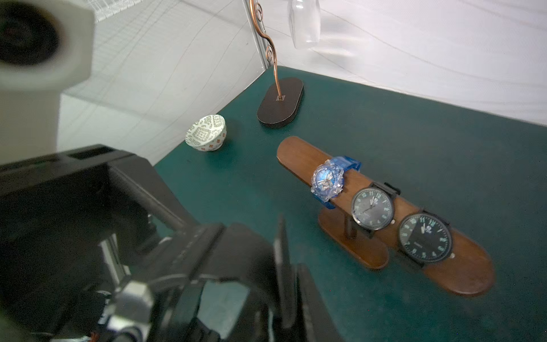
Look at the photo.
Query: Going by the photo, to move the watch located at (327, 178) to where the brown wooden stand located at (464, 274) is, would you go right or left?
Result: right
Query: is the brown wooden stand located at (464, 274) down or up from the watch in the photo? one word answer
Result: down
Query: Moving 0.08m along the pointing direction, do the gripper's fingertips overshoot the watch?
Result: no
